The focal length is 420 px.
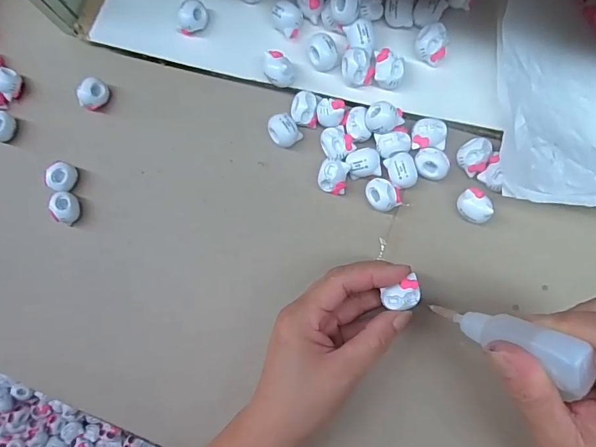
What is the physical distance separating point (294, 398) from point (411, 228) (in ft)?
0.50

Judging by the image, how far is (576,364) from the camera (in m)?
0.18

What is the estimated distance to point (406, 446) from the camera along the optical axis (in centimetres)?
30.1

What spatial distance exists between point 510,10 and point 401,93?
89mm

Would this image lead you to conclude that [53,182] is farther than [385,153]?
Yes

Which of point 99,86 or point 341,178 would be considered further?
point 99,86

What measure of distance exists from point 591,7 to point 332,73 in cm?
19.4

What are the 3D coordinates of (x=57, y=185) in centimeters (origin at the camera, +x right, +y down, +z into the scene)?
(-19.9, -2.9, 36.9)

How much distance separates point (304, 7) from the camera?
351mm

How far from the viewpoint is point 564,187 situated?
0.27 meters

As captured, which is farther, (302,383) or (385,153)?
(385,153)

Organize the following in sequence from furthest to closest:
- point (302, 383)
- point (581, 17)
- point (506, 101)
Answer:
1. point (581, 17)
2. point (506, 101)
3. point (302, 383)

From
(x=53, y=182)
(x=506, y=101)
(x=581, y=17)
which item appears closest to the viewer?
(x=506, y=101)

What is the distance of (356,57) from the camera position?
321mm

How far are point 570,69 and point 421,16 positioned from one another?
0.372 ft

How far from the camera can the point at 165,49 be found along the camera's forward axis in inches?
15.06

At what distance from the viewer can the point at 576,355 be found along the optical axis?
0.18m

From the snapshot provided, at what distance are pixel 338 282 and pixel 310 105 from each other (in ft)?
0.50

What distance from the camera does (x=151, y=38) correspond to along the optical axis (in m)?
0.39

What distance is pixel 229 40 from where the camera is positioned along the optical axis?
0.37m

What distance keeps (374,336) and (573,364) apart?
0.367 feet

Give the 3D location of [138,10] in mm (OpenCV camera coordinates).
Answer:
(-137, -182, 397)

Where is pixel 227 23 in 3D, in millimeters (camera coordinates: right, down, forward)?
(-57, -164, 376)
